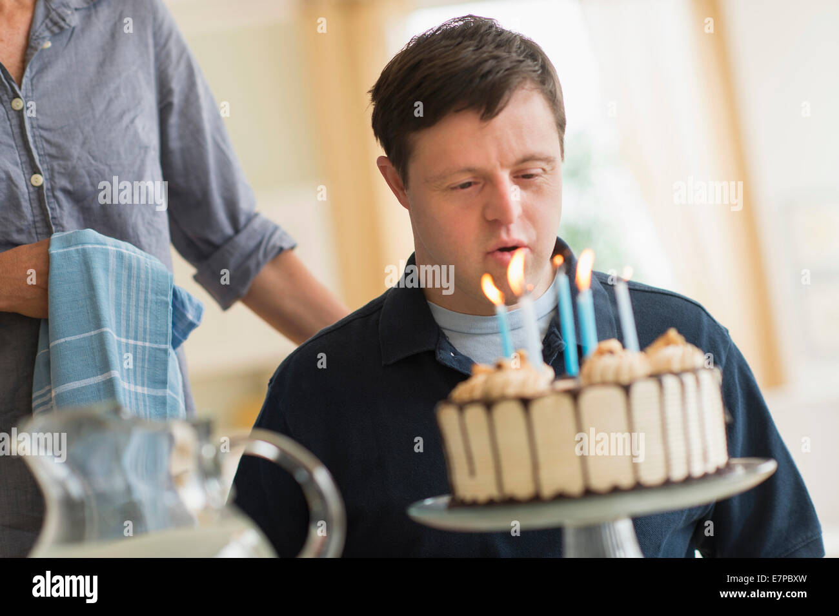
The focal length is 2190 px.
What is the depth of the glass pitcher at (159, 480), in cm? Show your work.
Edges: (36, 480), (334, 482)
Physical size ≈ 25.6 cm
Size in the image = √((334 - 36)² + (482 - 480)²) = 298 px
Depth = focal length × physical size / size in the image = 2190 × 25.6 / 298 = 188.1 cm
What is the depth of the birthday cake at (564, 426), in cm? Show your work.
Edges: (443, 443), (722, 393)
Physical size ≈ 26.3 cm
Size in the image = √((722 - 443)² + (443 - 393)²) = 283 px
Depth = focal length × physical size / size in the image = 2190 × 26.3 / 283 = 203.5 cm
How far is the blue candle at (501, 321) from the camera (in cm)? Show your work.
Edges: (486, 273), (512, 357)
Physical size ≈ 8.6 cm
Size in the image = √((512 - 486)² + (357 - 273)²) = 88 px
Depth = focal length × physical size / size in the image = 2190 × 8.6 / 88 = 214.0 cm
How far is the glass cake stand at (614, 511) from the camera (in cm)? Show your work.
Edges: (407, 513), (777, 467)
Physical size ≈ 33.9 cm
Size in the image = √((777 - 407)² + (513 - 467)²) = 373 px
Depth = focal length × physical size / size in the image = 2190 × 33.9 / 373 = 199.0 cm
